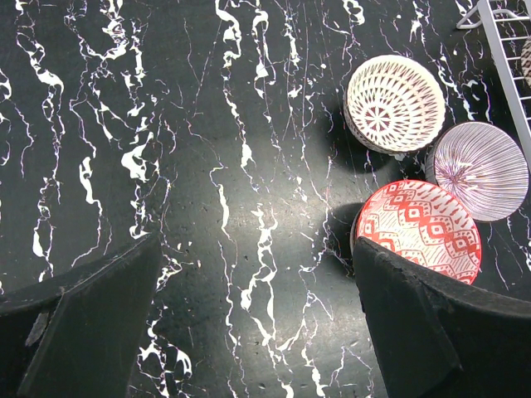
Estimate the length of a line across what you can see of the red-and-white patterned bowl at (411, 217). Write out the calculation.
True size ≈ 11.4 cm
Opposite edges: (365, 203), (480, 245)
Size in the image = √((480 - 365)² + (245 - 203)²) = 122 px
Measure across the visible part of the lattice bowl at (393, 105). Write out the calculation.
True size ≈ 10.7 cm
Opposite edges: (394, 55), (394, 152)
Size in the image = 152 - 55 = 97 px
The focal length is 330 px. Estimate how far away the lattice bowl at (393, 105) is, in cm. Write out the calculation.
Distance from the camera = focal length · true size / size in the image = 330 · 10.7 / 97 = 36.4 cm
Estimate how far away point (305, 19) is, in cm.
41.6
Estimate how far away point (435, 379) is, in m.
0.09
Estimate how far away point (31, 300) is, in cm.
7.6
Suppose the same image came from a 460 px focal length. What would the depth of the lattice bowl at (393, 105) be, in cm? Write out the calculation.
Distance from the camera = focal length · true size / size in the image = 460 · 10.7 / 97 = 50.7 cm
